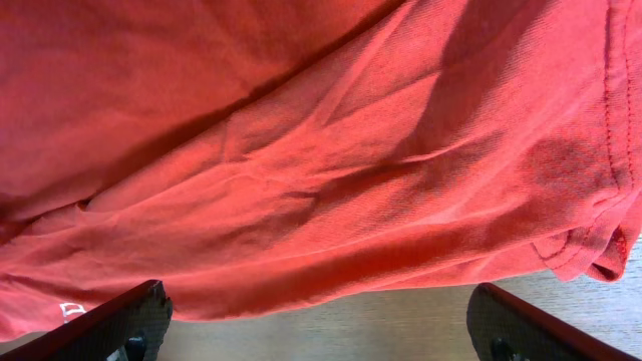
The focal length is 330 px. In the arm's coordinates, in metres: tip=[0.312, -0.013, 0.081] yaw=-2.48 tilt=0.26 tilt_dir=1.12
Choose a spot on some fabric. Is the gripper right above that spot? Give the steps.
Fabric: at (284, 154)
Going straight down, the gripper lands at: (359, 161)
Gap right in the image ≈ -0.039 m
Gap up in the image ≈ 0.000 m
Image right, in the arm's axes = (cos(yaw), sin(yaw)) = (cos(-2.48), sin(-2.48)) = (-0.789, -0.614)
Image up, in the arm's axes = (-sin(yaw), cos(yaw)) = (0.614, -0.789)
Move = gap right * image right + gap up * image up = -0.039 * (-0.789, -0.614) + 0.000 * (0.614, -0.789) = (0.031, 0.024) m
Goal = tip + move = (0.312, -0.013) + (0.031, 0.024) = (0.343, 0.011) m
Length of the move = sqrt(0.031^2 + 0.024^2) = 0.039 m
Lined up (within 0.02 m)? 0.039 >= 0.02, so no
